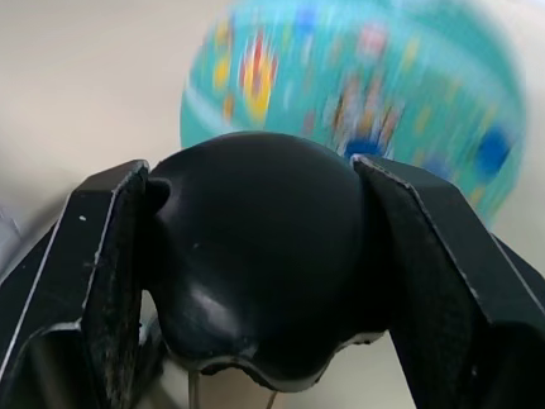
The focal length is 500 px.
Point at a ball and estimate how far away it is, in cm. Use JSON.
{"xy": [358, 57], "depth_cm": 21.1}
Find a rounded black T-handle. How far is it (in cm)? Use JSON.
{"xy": [262, 266], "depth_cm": 7.4}
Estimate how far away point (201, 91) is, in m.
0.254
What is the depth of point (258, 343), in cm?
6.9
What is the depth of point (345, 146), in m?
0.213
